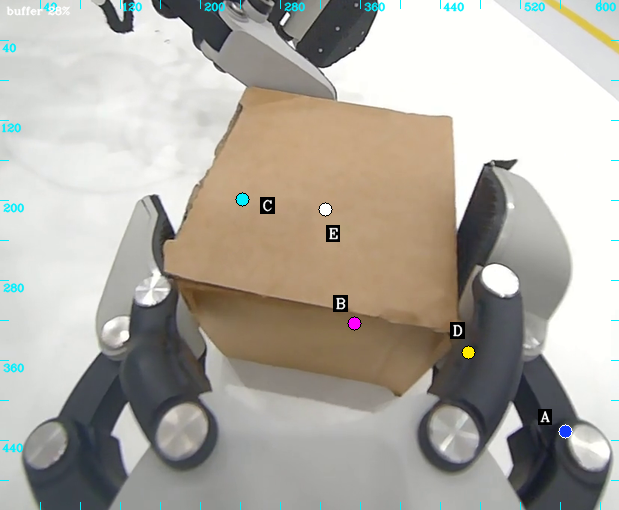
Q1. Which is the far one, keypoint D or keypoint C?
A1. keypoint C

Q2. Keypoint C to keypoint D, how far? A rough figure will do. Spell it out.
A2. seven centimetres

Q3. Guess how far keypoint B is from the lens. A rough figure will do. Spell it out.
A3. ten centimetres

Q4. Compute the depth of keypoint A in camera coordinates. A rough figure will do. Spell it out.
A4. seven centimetres

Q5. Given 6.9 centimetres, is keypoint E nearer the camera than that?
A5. no

